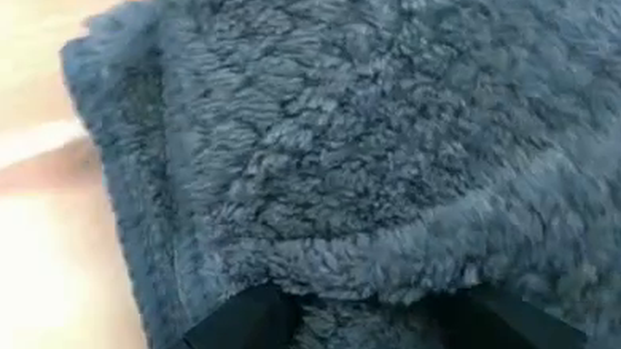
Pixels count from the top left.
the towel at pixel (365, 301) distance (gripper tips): 9 millimeters
